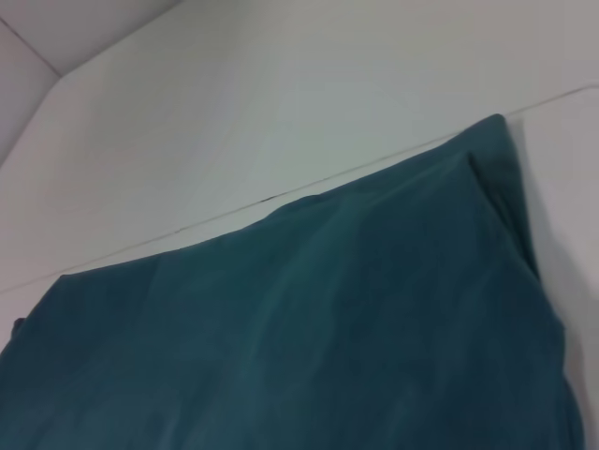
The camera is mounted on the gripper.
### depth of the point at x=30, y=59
46 in

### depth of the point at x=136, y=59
39 in

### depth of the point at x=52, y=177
34 in

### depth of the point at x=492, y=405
11 in

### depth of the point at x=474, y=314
12 in

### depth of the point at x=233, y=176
22 in

